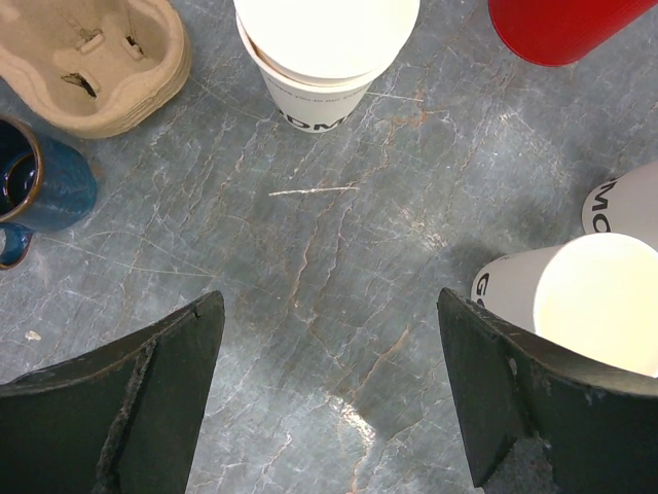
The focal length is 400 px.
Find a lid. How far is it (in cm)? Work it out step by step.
Location: (319, 38)
Edges: (252, 39), (406, 39)
Span in pixels = 406 - 252 = 154 px
Physical span: about 7.3 cm
Depth = focal length * physical span / span in pixels = 400 * 7.3 / 154 = 19.0 cm
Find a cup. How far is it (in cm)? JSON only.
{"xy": [581, 293], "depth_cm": 21.5}
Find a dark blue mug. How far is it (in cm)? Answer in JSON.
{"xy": [48, 187], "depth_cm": 22.9}
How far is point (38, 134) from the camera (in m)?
0.230
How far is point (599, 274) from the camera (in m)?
0.217
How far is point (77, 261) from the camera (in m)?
0.296
